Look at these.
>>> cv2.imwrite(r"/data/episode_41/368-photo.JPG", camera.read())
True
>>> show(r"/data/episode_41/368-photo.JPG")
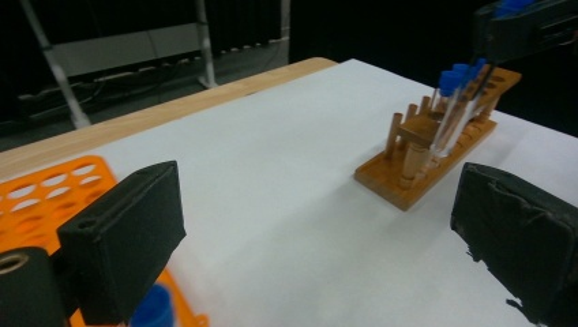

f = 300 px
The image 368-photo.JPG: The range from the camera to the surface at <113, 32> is 5.5 feet.
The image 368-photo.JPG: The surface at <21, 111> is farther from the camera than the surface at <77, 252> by 4.1 feet.
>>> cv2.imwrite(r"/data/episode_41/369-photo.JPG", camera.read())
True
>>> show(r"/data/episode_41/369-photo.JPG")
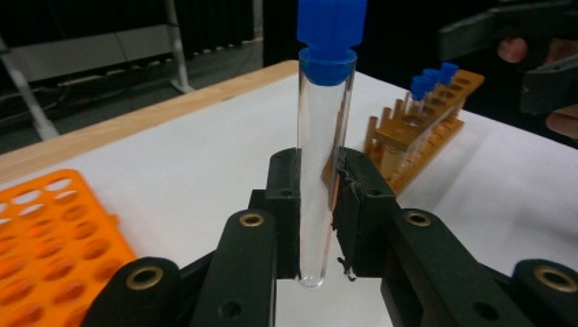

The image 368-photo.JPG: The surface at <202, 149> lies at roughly 1.2 feet from the camera.
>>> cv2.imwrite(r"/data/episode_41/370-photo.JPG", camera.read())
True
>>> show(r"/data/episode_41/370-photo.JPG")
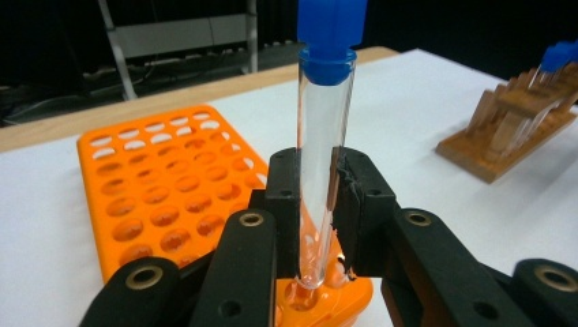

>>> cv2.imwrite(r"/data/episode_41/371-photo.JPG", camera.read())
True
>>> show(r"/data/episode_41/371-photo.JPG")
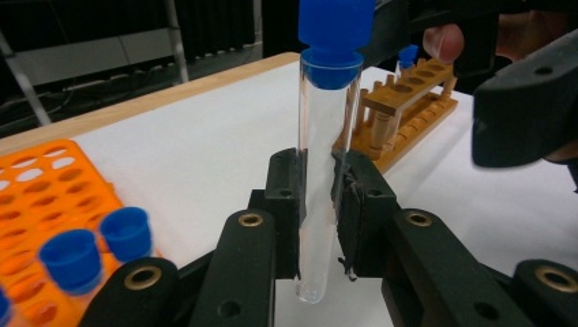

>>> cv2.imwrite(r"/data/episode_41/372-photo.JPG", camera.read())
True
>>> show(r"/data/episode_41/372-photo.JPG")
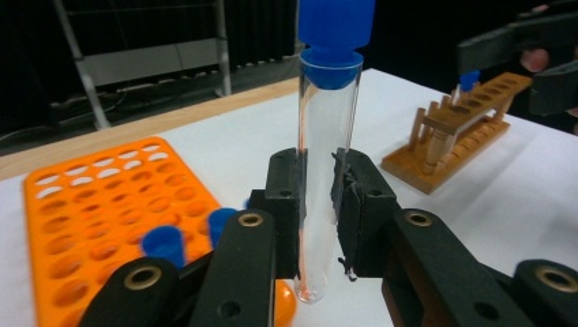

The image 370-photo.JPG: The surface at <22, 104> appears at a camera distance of 5.2 feet.
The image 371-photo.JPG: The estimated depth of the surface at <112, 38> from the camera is 5.0 feet.
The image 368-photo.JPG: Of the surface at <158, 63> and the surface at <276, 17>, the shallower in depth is the surface at <158, 63>.
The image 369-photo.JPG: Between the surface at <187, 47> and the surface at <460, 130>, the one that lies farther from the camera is the surface at <187, 47>.
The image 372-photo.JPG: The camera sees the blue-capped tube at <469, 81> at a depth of 1.0 feet.
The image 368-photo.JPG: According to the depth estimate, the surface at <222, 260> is 0.8 feet from the camera.
